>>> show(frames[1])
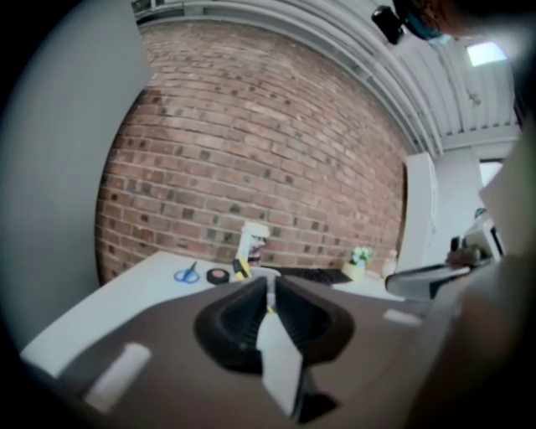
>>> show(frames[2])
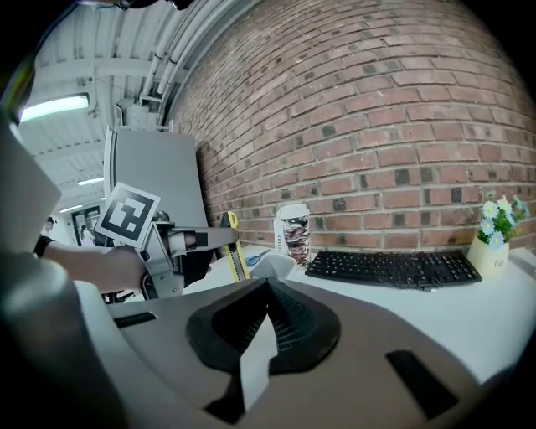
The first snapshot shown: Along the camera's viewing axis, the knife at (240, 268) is 0.229 meters out.
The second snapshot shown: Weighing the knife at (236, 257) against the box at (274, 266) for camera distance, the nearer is the knife.
